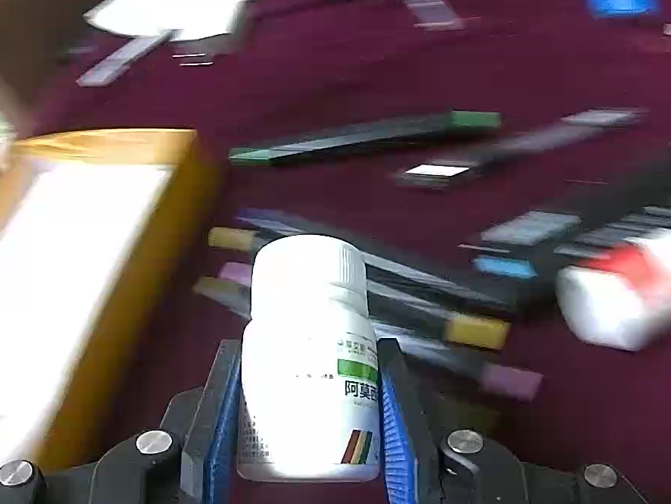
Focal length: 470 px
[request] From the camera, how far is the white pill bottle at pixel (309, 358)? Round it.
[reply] Close to 4 in.
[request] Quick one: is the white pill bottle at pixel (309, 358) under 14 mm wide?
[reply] No
